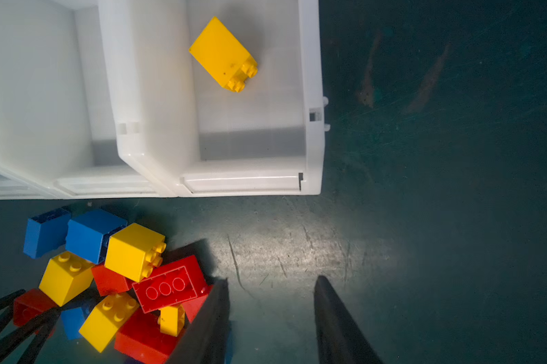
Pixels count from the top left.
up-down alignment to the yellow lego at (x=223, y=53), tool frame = up by 78 millimeters
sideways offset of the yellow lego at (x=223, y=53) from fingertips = left by 30 millimeters
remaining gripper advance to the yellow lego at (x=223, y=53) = 132 millimeters
